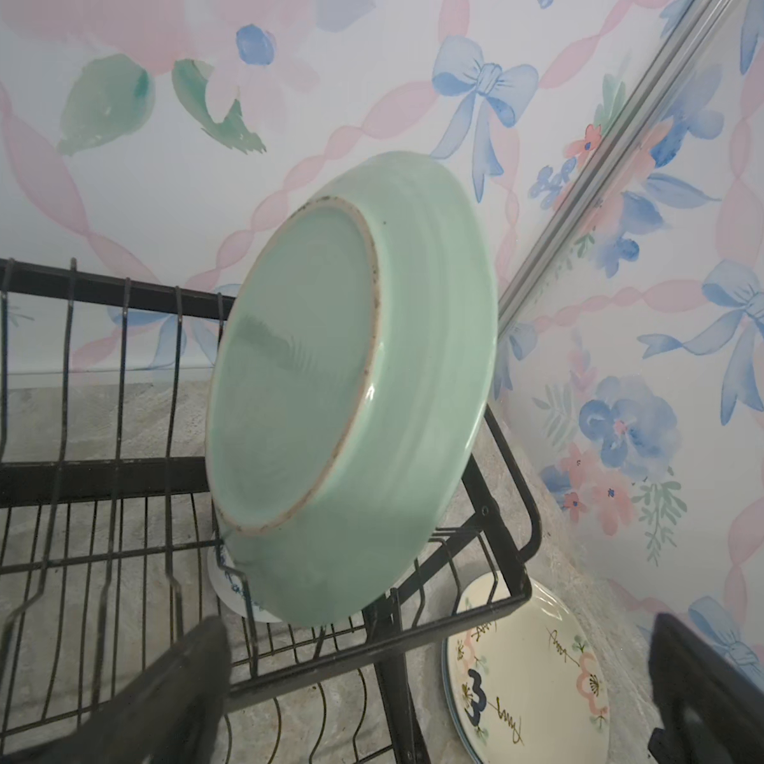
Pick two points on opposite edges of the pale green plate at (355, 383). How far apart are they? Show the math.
Actual size: about 18.3 cm
Edges: (302, 627), (396, 151)
Size in the image = sqrt((396 - 302)^2 + (627 - 151)^2) = 485 px
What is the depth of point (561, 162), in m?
0.61
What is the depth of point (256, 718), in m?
0.34
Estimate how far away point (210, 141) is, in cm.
38.4
